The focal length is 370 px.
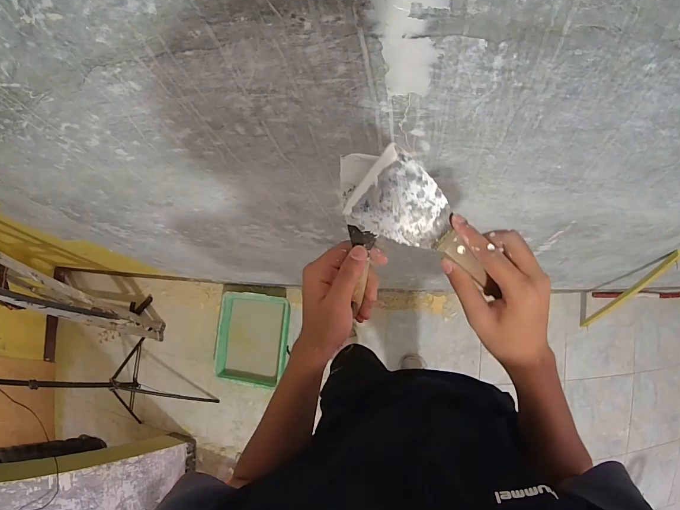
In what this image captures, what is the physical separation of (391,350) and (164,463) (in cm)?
109.8

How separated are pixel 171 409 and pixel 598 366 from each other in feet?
6.63

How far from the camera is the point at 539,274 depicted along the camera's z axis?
0.29 m

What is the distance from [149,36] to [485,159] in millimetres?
417

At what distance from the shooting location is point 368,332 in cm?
148.1

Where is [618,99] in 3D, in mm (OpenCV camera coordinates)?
(291, -163, 273)

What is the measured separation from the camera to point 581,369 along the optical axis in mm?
1280

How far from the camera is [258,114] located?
15.27 inches

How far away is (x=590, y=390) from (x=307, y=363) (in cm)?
150.1

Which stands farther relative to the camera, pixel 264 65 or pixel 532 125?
pixel 532 125

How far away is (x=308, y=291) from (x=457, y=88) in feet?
0.84

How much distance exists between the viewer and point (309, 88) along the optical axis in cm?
34.1

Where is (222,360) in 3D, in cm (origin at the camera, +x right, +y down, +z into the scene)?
(-52.0, 46.5, 150.2)

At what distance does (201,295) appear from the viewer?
164.0 centimetres

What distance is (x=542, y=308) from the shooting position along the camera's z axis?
297 millimetres

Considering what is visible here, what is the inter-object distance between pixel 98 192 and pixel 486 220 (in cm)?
77.3

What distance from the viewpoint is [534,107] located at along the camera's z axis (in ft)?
1.06

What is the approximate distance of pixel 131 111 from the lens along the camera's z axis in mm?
375

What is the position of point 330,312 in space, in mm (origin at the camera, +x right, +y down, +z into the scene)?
(-10, 58, 364)
